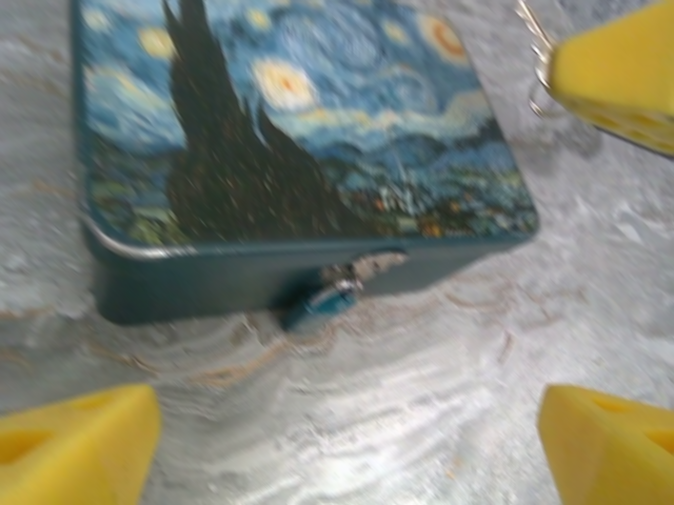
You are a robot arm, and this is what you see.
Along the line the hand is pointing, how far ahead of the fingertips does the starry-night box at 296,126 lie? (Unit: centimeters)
around 7.0 centimetres
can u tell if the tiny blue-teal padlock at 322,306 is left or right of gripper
left
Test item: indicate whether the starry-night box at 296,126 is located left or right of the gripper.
left
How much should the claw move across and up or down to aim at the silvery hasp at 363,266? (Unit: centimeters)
right 0.5 centimetres, up 0.6 centimetres
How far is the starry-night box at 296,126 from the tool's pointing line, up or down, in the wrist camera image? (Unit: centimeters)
up 5.1 centimetres
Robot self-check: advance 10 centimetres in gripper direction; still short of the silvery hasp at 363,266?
nope
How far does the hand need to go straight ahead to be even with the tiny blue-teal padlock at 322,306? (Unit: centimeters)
around 7.3 centimetres
